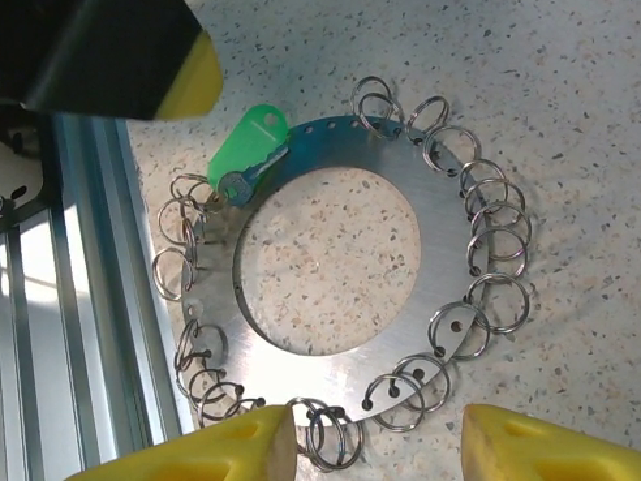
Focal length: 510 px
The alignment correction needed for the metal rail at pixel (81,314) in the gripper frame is 14.7 centimeters left and 7.3 centimeters down.
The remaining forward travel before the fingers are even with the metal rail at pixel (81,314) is 14.2 centimeters.
